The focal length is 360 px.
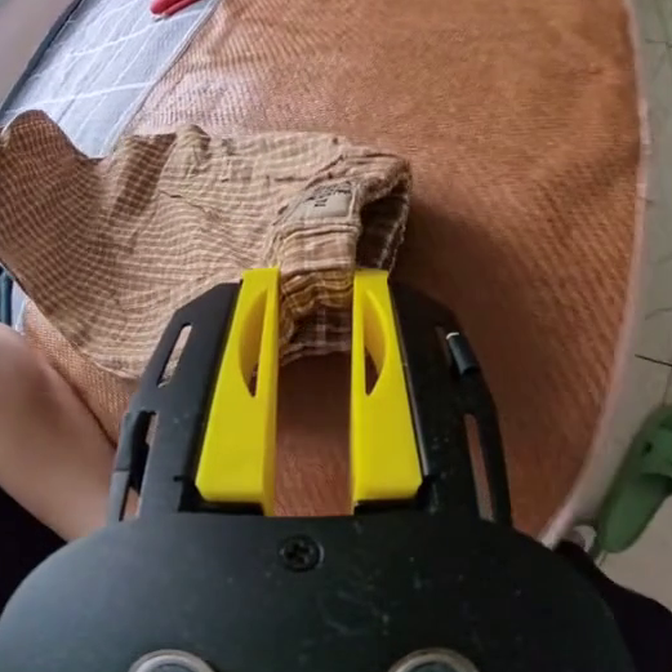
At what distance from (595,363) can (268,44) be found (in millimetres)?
590

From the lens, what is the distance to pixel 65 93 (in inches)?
31.59

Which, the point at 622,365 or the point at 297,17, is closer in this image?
the point at 622,365

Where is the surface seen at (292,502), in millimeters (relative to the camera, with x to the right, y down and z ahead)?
(-35, 137, 284)

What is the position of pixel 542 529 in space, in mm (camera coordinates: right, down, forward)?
(145, 142, 218)

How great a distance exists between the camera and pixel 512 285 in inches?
9.99

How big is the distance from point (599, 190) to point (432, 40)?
0.850ft

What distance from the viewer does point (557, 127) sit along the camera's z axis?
0.832 feet

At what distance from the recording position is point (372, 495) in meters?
0.065

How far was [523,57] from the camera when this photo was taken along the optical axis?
27.5cm

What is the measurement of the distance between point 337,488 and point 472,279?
7.54 inches

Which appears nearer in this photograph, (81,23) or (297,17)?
(297,17)

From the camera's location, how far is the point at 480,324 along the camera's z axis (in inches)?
10.17

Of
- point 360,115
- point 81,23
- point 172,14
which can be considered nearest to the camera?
point 360,115

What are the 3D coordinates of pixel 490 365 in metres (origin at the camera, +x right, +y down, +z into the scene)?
(0.112, 0.023, 0.251)

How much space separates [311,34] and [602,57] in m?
0.388

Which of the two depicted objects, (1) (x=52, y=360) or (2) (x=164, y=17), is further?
(2) (x=164, y=17)

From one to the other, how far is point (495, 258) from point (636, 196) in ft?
0.463

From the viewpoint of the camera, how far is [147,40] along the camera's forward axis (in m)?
0.634

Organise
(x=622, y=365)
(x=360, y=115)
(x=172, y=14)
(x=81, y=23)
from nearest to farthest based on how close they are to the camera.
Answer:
(x=622, y=365)
(x=360, y=115)
(x=172, y=14)
(x=81, y=23)

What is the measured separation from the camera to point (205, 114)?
451mm

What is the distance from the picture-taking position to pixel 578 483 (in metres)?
0.215

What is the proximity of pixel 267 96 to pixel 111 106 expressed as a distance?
0.493 m
